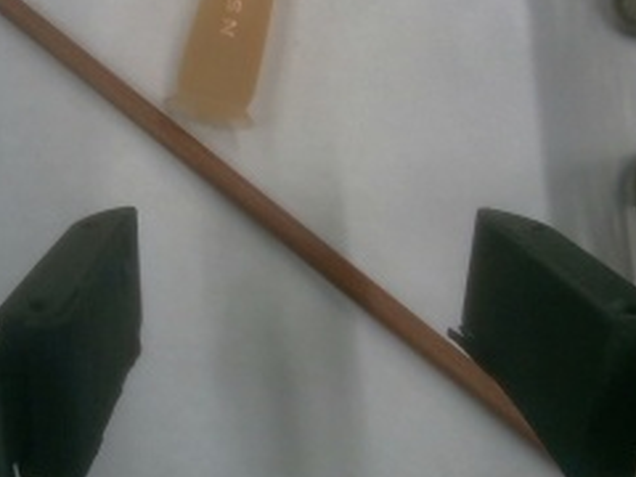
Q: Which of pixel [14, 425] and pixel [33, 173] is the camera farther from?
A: Pixel [33, 173]
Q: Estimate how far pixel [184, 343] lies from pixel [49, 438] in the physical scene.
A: 7.2 centimeters
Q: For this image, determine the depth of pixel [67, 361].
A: 6.5 centimeters
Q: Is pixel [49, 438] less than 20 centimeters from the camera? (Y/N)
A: Y
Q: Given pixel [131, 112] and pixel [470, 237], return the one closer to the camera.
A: Pixel [131, 112]
